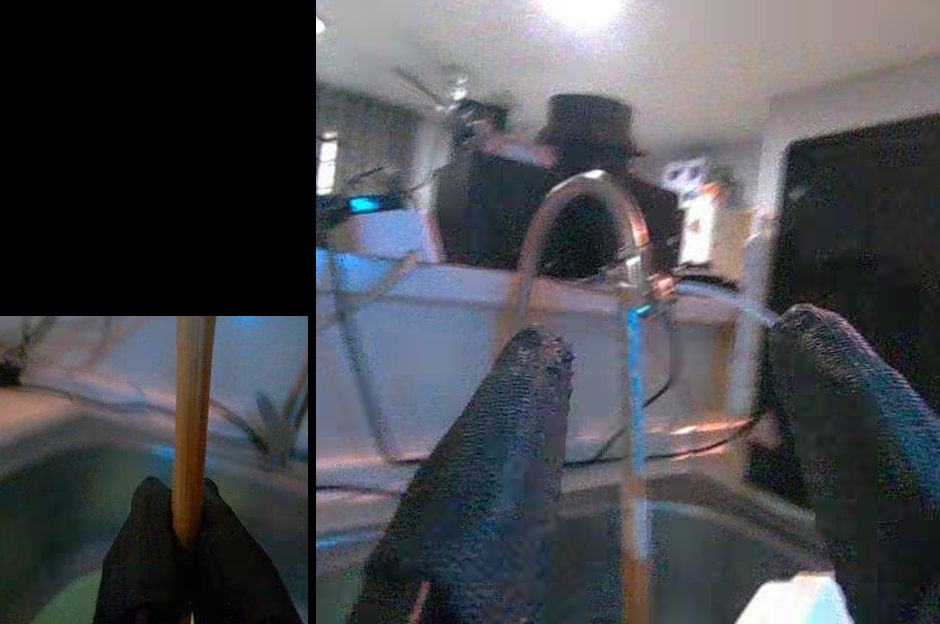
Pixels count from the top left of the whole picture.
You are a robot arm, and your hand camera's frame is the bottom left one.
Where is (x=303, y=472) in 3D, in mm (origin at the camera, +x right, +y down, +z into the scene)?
(191, 3, 393)

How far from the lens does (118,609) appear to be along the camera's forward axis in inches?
2.20

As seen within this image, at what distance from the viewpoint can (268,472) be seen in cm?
37.7

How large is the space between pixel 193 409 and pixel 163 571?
0.114 ft

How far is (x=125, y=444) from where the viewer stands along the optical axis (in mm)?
368

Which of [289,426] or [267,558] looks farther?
[289,426]

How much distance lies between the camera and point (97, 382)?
45.9 centimetres

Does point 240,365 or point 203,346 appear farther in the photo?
point 240,365

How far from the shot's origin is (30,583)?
0.999ft

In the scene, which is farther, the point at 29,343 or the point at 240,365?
the point at 29,343

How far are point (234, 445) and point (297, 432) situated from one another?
79 millimetres

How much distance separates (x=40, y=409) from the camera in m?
0.415

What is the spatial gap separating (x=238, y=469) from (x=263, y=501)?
0.158 ft

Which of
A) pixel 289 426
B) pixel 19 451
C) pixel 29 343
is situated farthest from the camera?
pixel 29 343

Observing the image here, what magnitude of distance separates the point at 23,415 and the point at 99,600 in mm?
370

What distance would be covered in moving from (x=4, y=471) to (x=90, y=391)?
0.808ft

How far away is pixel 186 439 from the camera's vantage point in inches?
2.66

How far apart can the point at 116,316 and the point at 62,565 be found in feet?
1.075

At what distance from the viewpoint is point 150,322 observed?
40.8 centimetres

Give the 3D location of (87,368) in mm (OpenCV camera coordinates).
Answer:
(-99, -151, 456)

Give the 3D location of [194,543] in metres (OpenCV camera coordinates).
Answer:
(0.010, 0.017, 0.072)

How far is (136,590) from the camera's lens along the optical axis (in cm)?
5.6

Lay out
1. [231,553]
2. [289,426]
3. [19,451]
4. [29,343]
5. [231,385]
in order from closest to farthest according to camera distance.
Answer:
[231,553], [19,451], [289,426], [231,385], [29,343]
